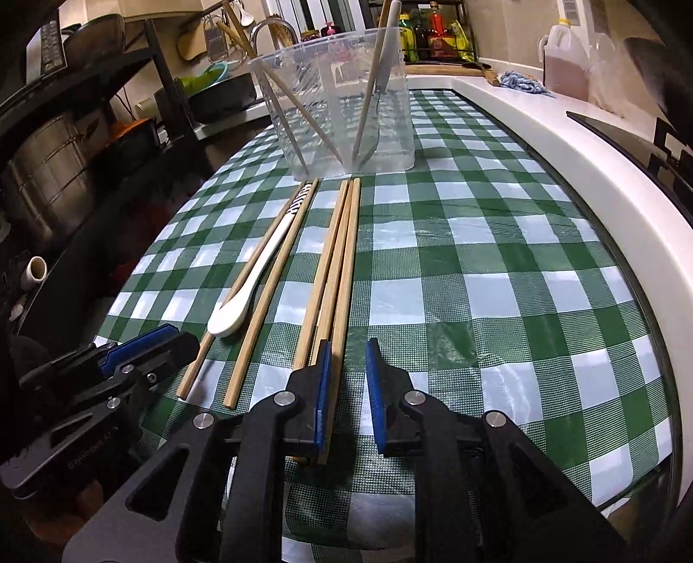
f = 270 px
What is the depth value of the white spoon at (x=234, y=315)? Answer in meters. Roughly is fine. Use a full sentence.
From where the picture was taken, the white spoon at (x=234, y=315) is about 0.15 meters away.
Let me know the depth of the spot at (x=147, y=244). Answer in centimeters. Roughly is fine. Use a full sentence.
The camera sees the spot at (x=147, y=244) at a depth of 63 centimeters.
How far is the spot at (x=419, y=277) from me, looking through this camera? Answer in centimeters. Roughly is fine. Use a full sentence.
The distance from the camera to the spot at (x=419, y=277) is 16 centimeters.
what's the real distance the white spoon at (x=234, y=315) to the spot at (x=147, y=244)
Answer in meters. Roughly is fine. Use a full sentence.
A string stretched from the white spoon at (x=234, y=315) to the spot at (x=147, y=244) would measure 0.72 meters.
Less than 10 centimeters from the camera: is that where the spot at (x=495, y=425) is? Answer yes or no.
yes
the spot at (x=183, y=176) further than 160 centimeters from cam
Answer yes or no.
no
